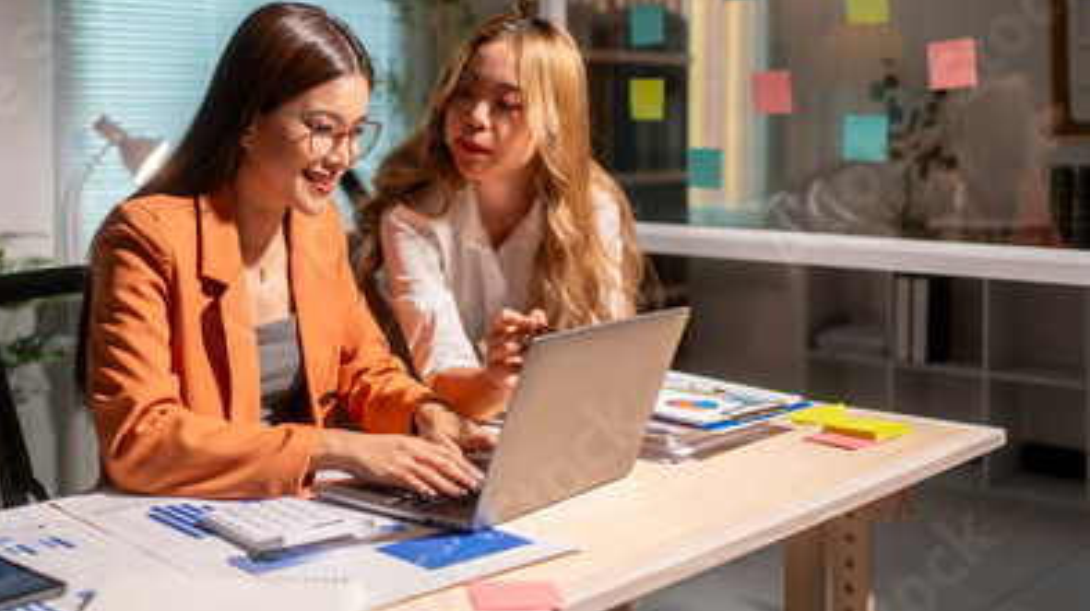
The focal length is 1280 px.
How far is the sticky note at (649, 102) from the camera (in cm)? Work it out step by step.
Edges: (646, 77), (646, 122)
Real span ≈ 11.7 cm
Span in the image = 122 - 77 = 45 px
Depth = focal length × real span / span in the image = 1280 × 11.7 / 45 = 332.8 cm
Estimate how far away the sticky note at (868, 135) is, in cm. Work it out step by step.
Edges: (865, 114), (865, 162)
Real span ≈ 10.9 cm
Span in the image = 162 - 114 = 48 px
Depth = focal length × real span / span in the image = 1280 × 10.9 / 48 = 290.7 cm
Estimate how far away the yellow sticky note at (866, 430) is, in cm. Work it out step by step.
Edges: (826, 424), (909, 432)
Real span ≈ 11.8 cm
Span in the image = √((909 - 826)² + (432 - 424)²) = 83 px
Depth = focal length × real span / span in the image = 1280 × 11.8 / 83 = 182.0 cm
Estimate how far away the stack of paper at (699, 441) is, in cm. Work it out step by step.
Edges: (644, 435), (771, 432)
Real span ≈ 17.0 cm
Span in the image = √((771 - 644)² + (435 - 432)²) = 127 px
Depth = focal length × real span / span in the image = 1280 × 17.0 / 127 = 171.3 cm
